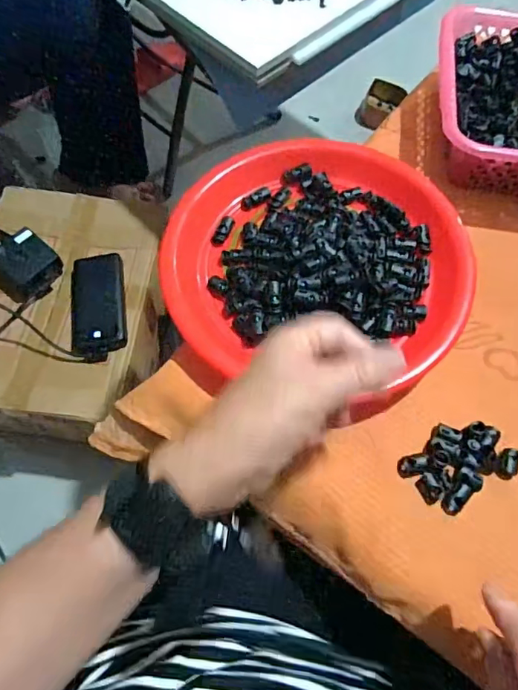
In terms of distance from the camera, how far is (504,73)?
509 millimetres

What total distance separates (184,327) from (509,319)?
0.290 metres

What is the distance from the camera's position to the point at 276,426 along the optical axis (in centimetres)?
27.5

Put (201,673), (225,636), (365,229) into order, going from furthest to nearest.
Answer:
(365,229)
(225,636)
(201,673)

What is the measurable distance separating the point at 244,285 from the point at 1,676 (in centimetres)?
29.0

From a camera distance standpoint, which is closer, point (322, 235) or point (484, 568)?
point (484, 568)

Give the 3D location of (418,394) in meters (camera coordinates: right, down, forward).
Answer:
(0.130, 0.039, 0.423)

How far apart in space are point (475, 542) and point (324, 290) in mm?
215

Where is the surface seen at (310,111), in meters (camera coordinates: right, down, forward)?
(0.123, -0.560, 1.196)

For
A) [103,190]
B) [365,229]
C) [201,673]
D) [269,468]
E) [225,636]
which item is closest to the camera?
[269,468]

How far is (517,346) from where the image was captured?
0.448 meters

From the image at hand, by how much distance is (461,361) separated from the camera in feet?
1.449

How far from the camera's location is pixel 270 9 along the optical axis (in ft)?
1.954

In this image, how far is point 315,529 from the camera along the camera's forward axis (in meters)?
0.393

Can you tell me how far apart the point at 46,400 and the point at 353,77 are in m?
0.996

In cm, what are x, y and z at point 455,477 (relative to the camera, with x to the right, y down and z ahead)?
(14.8, 9.9, 39.6)

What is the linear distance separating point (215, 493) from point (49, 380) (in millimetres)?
552

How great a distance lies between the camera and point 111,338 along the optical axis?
760 mm

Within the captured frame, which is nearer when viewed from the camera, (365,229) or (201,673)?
(201,673)

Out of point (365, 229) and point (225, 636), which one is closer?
point (225, 636)

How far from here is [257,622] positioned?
419mm

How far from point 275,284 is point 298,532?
0.630 ft

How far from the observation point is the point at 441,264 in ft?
1.437
